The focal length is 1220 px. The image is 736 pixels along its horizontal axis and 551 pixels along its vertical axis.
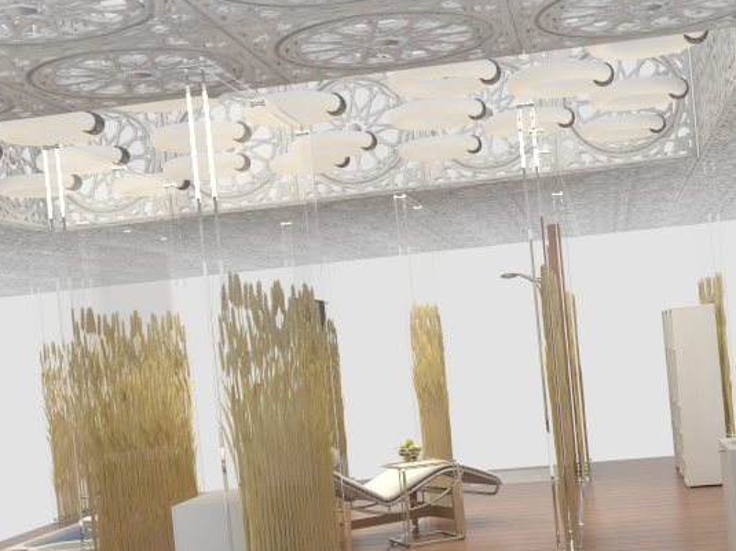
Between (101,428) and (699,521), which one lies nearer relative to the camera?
(101,428)

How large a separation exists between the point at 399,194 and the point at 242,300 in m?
6.38

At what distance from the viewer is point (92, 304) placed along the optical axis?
6.82 m

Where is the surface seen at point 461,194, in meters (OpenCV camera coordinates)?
(0.92, -0.79, 12.06)

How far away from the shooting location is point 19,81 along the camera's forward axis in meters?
6.05

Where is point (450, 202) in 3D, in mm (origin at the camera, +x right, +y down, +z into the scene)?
(847, -741, 12536)

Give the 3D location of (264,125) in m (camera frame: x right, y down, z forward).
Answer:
(-0.49, -0.72, 5.96)

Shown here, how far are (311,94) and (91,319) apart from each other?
2363 millimetres

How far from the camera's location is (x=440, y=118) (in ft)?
30.9

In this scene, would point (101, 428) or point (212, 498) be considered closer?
point (212, 498)

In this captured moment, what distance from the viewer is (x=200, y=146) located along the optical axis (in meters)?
5.18

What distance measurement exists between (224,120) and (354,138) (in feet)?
14.9

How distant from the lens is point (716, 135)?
9617mm

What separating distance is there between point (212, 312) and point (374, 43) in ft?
5.36

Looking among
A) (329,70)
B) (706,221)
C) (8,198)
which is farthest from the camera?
(8,198)

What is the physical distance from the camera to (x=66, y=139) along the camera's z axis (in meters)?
8.75

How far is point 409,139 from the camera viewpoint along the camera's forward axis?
11.4 meters

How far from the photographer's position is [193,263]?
16863mm

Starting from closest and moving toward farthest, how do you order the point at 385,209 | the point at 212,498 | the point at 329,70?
the point at 212,498 < the point at 329,70 < the point at 385,209

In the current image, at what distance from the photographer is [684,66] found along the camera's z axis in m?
11.0

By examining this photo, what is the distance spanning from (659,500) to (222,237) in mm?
5290

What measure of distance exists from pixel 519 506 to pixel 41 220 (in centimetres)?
544

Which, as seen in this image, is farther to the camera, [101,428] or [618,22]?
[101,428]
